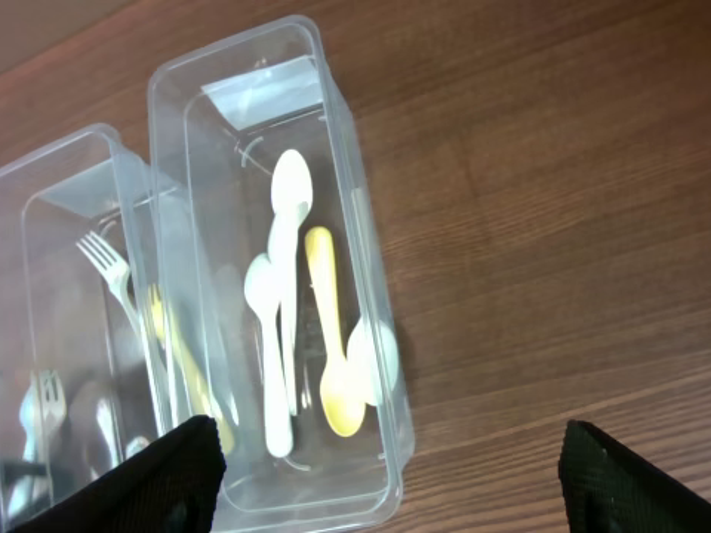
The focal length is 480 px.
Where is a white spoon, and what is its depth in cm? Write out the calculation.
Pixel: (261, 287)
Edges: (258, 257), (277, 456)
Size in pixels = √((277 − 258)² + (456 − 257)²) = 200 px
Real size ≈ 15.7 cm
Depth = focal length × real size / size in pixels = 480 × 15.7 / 200 = 37.7 cm
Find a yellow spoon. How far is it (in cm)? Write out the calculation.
Pixel: (342, 404)
Edges: (309, 231), (350, 436)
Size in pixels = √((350 − 309)² + (436 − 231)²) = 209 px
Real size ≈ 15.9 cm
Depth = focal length × real size / size in pixels = 480 × 15.9 / 209 = 36.5 cm
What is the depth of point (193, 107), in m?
0.377
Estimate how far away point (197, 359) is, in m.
0.331
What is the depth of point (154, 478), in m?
0.070
